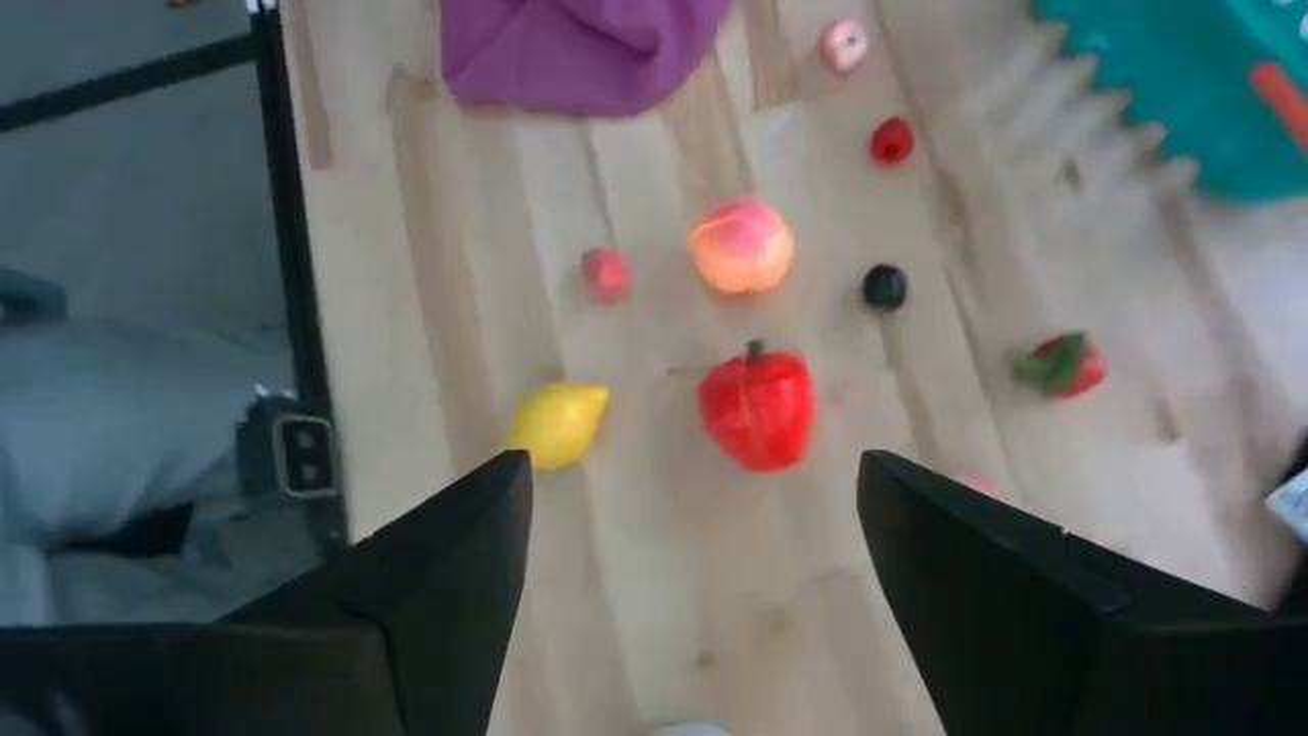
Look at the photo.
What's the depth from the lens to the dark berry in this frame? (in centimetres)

35.3

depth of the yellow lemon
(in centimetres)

34.2

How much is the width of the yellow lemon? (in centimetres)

4.5

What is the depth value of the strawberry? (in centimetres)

32.5

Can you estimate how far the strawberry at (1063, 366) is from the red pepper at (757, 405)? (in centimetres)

15.4

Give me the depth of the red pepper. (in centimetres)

32.1

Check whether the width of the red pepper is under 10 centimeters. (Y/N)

Y

